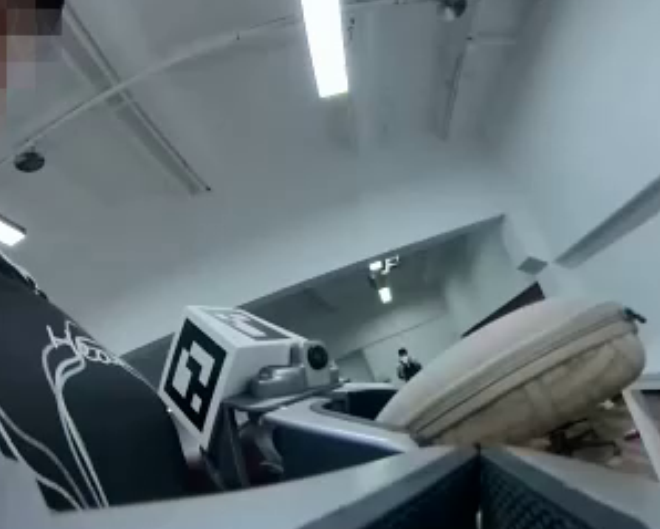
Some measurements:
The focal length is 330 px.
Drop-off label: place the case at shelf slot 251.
What's the camera's distance to the spot at pixel <450, 189>?
Answer: Roughly 2.93 metres from the viewpoint.
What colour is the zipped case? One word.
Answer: Beige
Tell me the distance from the camera to the pouch at <528, 366>.
Answer: It's roughly 0.11 metres from the lens.
Could you figure out which of the spot at pixel <599, 220> and the spot at pixel <200, 275> is farther away?
Answer: The spot at pixel <200, 275> is more distant.
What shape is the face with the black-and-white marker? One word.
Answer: Square
Tell me the distance between the pouch at <528, 366> and the spot at pixel <512, 144>.
Answer: About 3.08 metres apart.
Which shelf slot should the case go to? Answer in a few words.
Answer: Shelf slot 251
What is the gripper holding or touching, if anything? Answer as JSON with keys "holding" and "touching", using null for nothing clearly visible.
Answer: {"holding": null, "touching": null}
